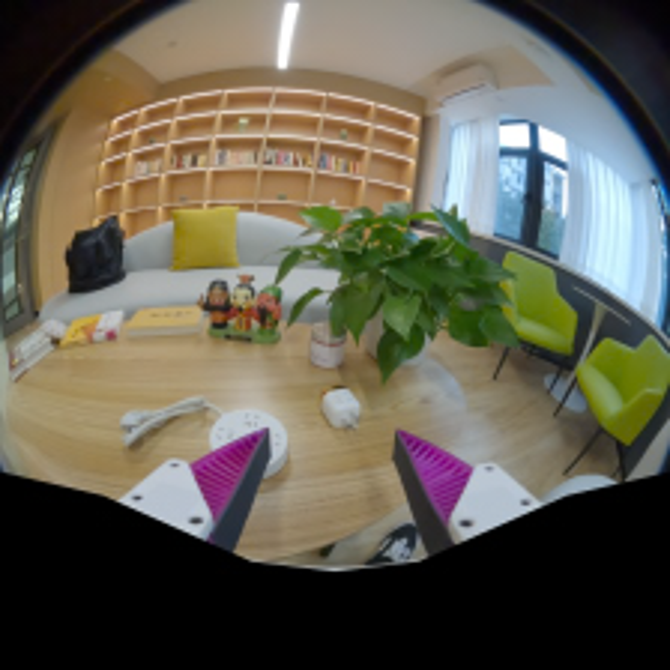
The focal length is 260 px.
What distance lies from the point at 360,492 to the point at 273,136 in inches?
116.21

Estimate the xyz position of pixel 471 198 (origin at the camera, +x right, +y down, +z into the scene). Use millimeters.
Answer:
(1423, -1419, 2203)

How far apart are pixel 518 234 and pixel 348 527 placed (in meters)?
2.969

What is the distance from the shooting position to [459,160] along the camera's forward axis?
7.565 feet

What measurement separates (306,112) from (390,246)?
2.753 metres

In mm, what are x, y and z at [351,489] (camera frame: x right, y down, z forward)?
(20, 189, 279)

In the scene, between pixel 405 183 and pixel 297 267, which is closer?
pixel 297 267

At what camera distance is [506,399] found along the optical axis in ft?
4.073

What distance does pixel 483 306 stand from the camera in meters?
0.382

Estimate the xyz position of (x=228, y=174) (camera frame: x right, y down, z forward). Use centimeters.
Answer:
(-116.6, -174.1, 229.7)

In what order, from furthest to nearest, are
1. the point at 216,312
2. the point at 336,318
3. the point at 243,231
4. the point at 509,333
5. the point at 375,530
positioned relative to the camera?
1. the point at 243,231
2. the point at 375,530
3. the point at 216,312
4. the point at 336,318
5. the point at 509,333

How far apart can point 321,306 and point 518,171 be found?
2768mm

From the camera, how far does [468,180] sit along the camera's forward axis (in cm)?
218.3

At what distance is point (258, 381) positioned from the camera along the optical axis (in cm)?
44.6

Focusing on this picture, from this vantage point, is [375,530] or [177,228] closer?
[375,530]

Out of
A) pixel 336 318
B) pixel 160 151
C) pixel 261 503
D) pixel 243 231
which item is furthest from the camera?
pixel 160 151

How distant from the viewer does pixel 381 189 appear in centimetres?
275.2

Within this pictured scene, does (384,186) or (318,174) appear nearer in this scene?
(318,174)

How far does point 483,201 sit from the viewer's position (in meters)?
2.093

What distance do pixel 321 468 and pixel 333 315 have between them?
0.823 feet

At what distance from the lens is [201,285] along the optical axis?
1004 mm

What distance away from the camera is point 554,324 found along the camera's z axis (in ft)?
4.792

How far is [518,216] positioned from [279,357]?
9.389ft
